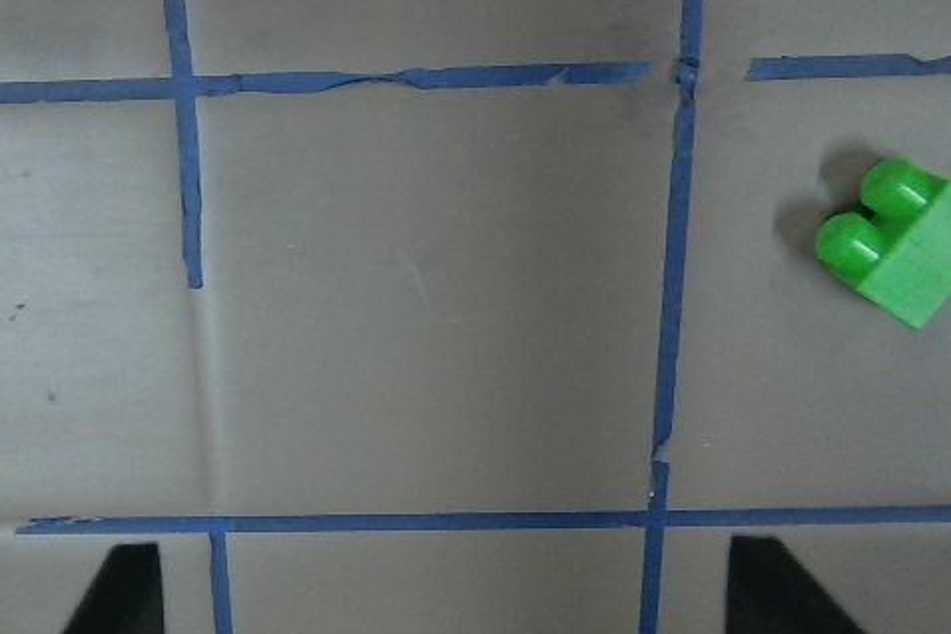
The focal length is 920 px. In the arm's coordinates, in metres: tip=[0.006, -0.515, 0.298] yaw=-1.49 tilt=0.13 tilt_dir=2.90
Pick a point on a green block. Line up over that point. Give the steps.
Green block: pixel (906, 256)
Going straight down, the gripper lands at: (421, 213)
Gap right in the image ≈ 0.223 m
Gap up in the image ≈ -0.015 m
Image right, in the arm's axes = (cos(yaw), sin(yaw)) = (cos(-1.49), sin(-1.49)) = (0.081, -0.997)
Image up, in the arm's axes = (-sin(yaw), cos(yaw)) = (0.997, 0.081)
Move = gap right × image right + gap up × image up = 0.223 × (0.081, -0.997) + (-0.015) × (0.997, 0.081) = (0.003, -0.224) m
New position = tip + move = (0.006, -0.515) + (0.003, -0.224) = (0.009, -0.739) m
Length of the move = √(0.003² + (-0.224)²) = 0.224 m
Lined up to begin with (within 0.02 m)? 0.224 ≥ 0.02, so no
